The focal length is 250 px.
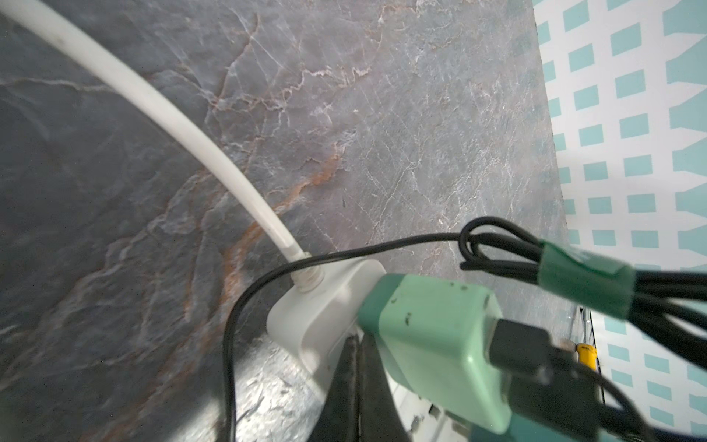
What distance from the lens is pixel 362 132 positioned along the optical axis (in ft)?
0.478

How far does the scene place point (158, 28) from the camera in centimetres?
8.7

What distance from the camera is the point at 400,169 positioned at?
0.165m

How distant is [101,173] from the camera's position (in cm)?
7.7

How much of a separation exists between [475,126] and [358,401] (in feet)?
0.784

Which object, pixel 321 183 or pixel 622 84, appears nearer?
pixel 321 183

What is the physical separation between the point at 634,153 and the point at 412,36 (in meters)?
0.446

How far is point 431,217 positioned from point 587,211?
0.450m

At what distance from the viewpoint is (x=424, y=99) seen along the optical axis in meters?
0.185

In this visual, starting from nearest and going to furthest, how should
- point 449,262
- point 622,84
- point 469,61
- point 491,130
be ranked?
point 449,262 → point 469,61 → point 491,130 → point 622,84

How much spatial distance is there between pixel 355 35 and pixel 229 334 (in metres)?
0.159

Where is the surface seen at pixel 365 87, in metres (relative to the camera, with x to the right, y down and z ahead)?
(0.005, -0.071, 0.149)

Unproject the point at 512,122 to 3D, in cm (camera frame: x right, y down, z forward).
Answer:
(18.5, -10.2, 29.4)

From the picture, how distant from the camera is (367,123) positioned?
0.149m

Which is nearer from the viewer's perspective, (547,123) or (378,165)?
(378,165)

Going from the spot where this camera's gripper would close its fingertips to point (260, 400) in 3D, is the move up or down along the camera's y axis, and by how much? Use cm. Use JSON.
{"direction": "down", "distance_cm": 2.3}

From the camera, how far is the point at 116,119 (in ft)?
0.261

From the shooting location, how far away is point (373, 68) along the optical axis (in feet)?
0.506

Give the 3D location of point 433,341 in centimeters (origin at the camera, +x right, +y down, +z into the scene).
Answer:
(2.2, 3.5, 7.2)

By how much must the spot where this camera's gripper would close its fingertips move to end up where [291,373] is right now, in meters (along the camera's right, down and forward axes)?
(-0.030, 0.017, 0.016)

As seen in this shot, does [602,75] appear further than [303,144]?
Yes

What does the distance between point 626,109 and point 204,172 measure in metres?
0.566

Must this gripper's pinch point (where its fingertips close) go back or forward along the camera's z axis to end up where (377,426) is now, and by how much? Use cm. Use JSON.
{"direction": "back", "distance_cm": 3.7}

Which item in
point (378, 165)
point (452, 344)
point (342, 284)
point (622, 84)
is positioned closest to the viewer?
point (452, 344)

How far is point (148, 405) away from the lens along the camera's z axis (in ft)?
0.265

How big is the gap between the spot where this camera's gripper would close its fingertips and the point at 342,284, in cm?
2.6

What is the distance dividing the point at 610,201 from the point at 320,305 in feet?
1.837
